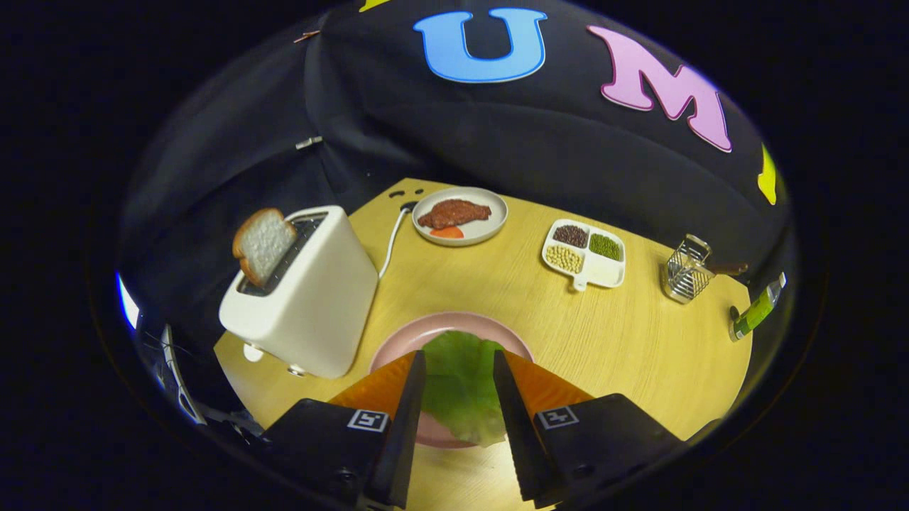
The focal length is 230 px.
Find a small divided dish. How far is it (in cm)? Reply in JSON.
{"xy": [601, 272], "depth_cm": 34.3}
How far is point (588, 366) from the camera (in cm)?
24.9
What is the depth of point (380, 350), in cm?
25.8
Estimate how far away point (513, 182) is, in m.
0.538
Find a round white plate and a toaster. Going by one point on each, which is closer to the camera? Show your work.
Round white plate: pixel (478, 229), depth ≈ 45.5 cm
Toaster: pixel (295, 318), depth ≈ 17.4 cm
Compare the depths: 17.4 < 45.5
Answer: toaster
